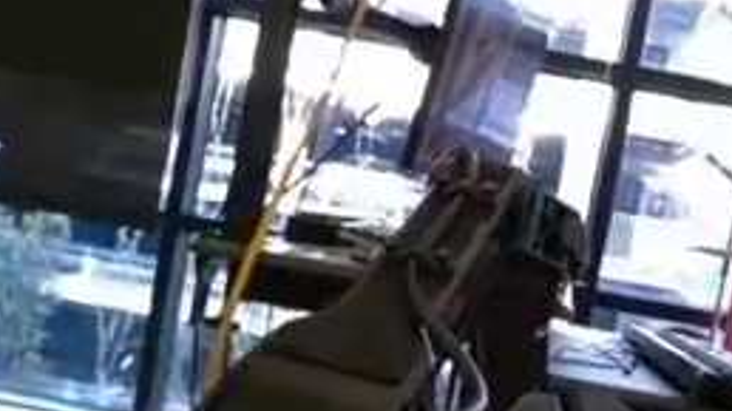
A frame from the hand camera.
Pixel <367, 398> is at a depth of 1.1 feet.
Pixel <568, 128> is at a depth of 10.3 feet.
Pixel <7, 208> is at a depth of 11.7 feet.
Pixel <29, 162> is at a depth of 11.6 feet.
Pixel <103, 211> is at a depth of 11.4 feet.
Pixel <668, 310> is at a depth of 10.1 feet.
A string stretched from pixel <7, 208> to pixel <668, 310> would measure 8.0 feet.
